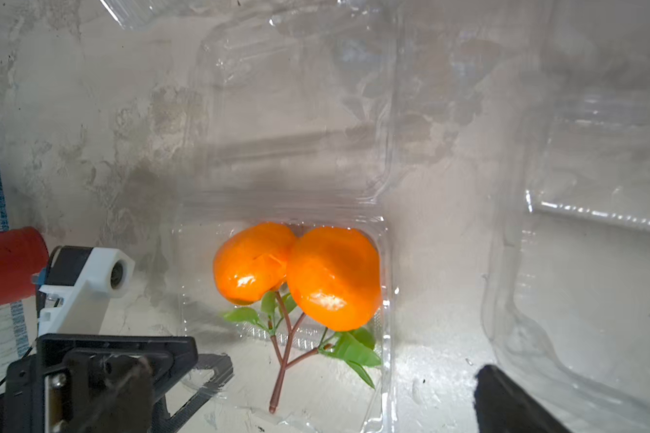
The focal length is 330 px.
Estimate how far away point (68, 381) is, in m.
0.167
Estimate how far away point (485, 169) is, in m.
0.199
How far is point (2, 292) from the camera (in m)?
0.411
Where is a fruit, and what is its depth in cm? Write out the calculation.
Position in the image: (334, 268)
Endpoints: (287, 282), (379, 276)
Size in the image = √((379 − 287)² + (282 − 276)²) = 92 px
Real size ≈ 5.8 cm
Depth = focal length × real size ÷ size in the image = 330 × 5.8 ÷ 92 = 20.8 cm
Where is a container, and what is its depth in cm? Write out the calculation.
Position in the image: (291, 132)
Endpoints: (280, 422), (285, 12)
Size in the image = √((285 − 280)² + (422 − 12)²) = 410 px
Real size ≈ 32.1 cm
Depth = focal length × real size ÷ size in the image = 330 × 32.1 ÷ 410 = 25.8 cm
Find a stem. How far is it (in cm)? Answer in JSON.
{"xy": [275, 396], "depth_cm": 29.1}
